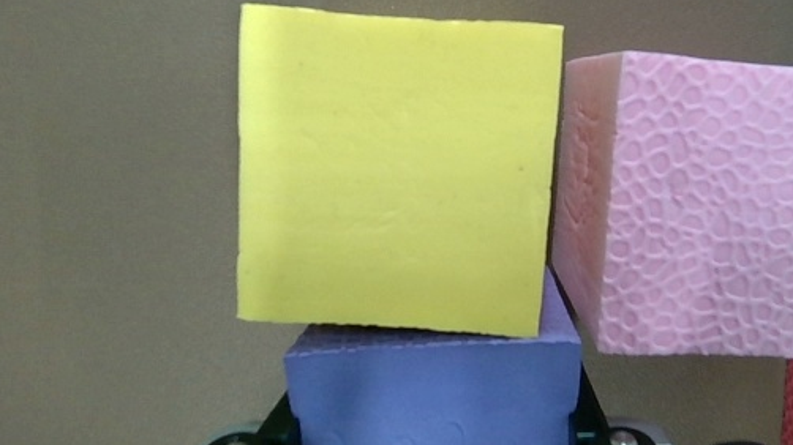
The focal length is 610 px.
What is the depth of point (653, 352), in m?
0.119
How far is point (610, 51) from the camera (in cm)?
17.3
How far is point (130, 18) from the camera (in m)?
0.167
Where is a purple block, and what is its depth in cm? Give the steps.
Position in the image: (436, 433)
Opposite edges: (302, 429), (576, 400)
Size in the image = sqrt((576 - 302)^2 + (429 - 400)^2) = 276 px
True size: about 5.6 cm
Distance = focal length * true size / size in the image = 610 * 5.6 / 276 = 12.4 cm
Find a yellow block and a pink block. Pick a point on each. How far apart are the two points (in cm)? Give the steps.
Yellow block: at (394, 180), depth: about 11.4 cm
Pink block: at (735, 193), depth: about 11.6 cm
Offset in the image plane: about 6.4 cm
Depth offset = 11.6 - 11.4 = 0.2 cm
Distance = sqrt(offset in the image plane^2 + depth offset^2) = sqrt(6.4^2 + 0.2^2) = 6.4 cm
